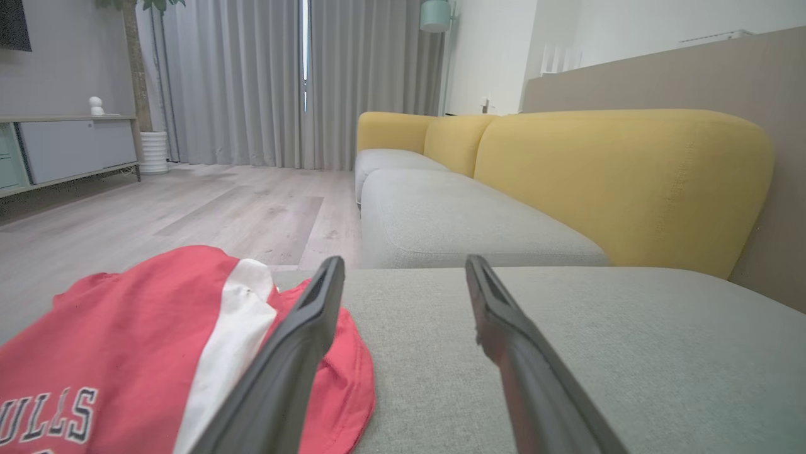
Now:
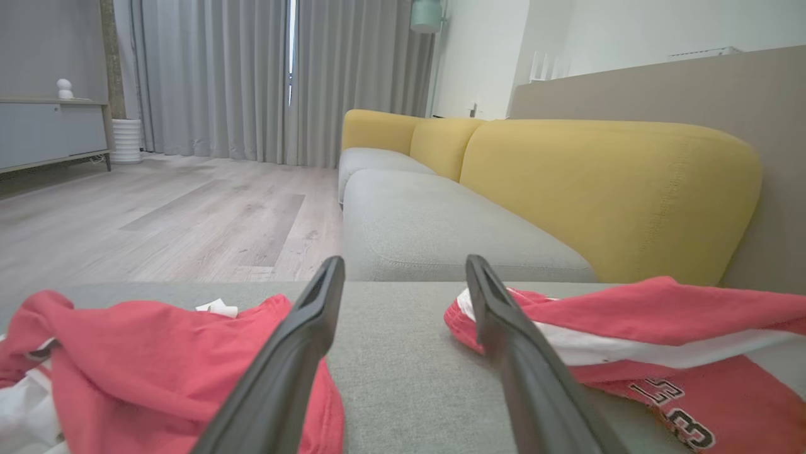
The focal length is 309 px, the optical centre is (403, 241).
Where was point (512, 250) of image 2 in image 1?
[525, 239]
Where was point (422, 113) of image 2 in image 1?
[434, 112]
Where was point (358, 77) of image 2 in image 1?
[370, 80]
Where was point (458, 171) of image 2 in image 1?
[472, 167]
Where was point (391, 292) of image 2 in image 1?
[411, 275]
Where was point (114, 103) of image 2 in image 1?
[141, 117]
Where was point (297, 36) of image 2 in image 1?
[310, 43]
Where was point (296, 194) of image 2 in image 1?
[315, 197]
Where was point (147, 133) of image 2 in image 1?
[172, 144]
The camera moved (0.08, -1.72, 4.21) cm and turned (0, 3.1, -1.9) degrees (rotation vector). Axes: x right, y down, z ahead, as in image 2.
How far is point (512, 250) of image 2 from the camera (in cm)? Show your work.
In image 1: (525, 239)
Lens distortion: small
Without the rotation = (525, 239) rotated by (0, -3.1, 1.9) degrees = (506, 243)
Disparity in y = 243 − 250 = -7 px, too small to triangulate
Depth ≈ 68.5 cm
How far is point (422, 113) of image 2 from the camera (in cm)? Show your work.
In image 1: (434, 112)
Lens distortion: small
Without the rotation = (434, 112) rotated by (0, -3.1, 1.9) degrees = (421, 113)
Disparity in x = 421 − 422 = -1 px, too small to triangulate
Depth ≈ 348.1 cm
